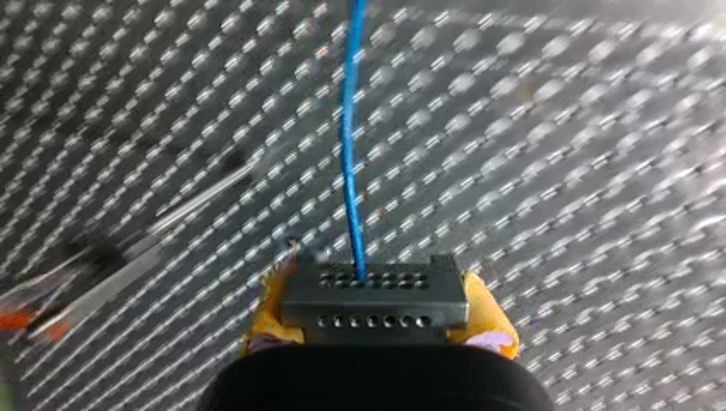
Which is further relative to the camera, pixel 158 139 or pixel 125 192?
pixel 125 192

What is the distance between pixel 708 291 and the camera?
10.27 inches

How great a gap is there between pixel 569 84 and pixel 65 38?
0.276 meters

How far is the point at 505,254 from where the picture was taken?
0.925ft

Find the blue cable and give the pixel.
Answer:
(348, 146)

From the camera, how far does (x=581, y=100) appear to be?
239mm

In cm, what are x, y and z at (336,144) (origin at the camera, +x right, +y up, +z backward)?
(-1.6, 4.1, -28.1)

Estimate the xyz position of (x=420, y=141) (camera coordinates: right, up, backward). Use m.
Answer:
(0.029, 0.041, -0.268)

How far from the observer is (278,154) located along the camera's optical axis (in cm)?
29.3

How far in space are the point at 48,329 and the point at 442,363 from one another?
0.133 metres

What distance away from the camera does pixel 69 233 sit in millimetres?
363

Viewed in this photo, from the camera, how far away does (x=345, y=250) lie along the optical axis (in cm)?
30.8

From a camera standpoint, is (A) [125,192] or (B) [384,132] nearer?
(B) [384,132]

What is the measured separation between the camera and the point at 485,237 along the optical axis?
0.281 m

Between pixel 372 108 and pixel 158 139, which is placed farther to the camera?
pixel 158 139

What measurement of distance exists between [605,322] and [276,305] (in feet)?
0.745

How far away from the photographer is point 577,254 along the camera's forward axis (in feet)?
0.889

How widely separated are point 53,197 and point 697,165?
1.255 ft
